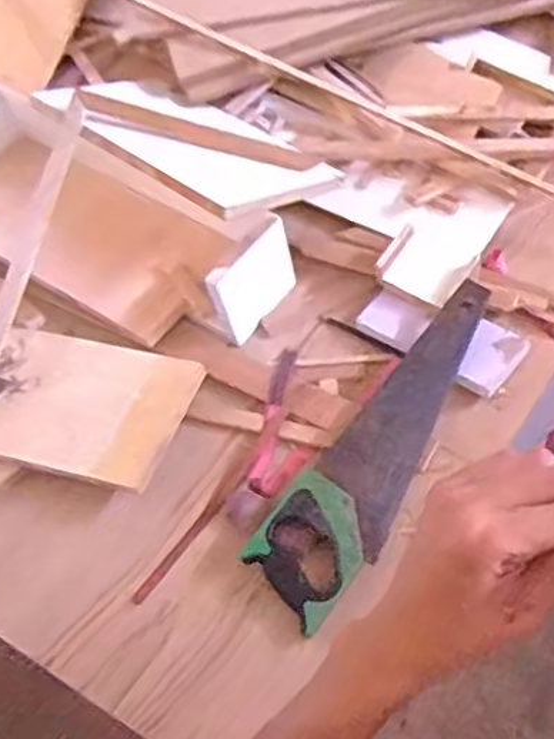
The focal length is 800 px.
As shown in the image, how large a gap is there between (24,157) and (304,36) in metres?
0.40

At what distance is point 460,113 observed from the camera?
107.0cm

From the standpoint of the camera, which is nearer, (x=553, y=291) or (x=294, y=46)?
(x=553, y=291)

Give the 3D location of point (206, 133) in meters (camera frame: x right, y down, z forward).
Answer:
(-0.087, -0.310, 1.148)

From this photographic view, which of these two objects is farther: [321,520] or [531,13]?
[531,13]

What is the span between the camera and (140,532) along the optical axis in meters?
0.88

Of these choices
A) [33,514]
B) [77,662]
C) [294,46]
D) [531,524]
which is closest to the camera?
[531,524]

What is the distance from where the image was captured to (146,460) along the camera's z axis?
0.92 m

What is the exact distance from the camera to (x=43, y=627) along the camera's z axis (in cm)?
84.7

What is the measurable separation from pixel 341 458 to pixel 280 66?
0.57m

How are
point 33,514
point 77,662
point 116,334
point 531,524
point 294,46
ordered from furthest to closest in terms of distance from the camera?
point 294,46 → point 116,334 → point 33,514 → point 77,662 → point 531,524

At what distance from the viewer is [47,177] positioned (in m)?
1.04

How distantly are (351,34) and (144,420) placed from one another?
0.60 meters

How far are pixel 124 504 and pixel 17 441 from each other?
14.7 cm

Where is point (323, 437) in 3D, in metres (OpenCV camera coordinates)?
(0.054, 0.079, 0.909)

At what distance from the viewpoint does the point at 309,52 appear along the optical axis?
115.0 centimetres

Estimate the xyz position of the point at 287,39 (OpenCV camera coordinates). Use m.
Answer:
(0.022, -0.436, 1.147)

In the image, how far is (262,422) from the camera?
935 millimetres

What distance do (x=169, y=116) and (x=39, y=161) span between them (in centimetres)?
19.9

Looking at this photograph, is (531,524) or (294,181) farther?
(294,181)

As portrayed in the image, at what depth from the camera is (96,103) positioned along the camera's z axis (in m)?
1.15

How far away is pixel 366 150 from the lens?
110.3 centimetres

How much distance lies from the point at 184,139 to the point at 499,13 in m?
0.45
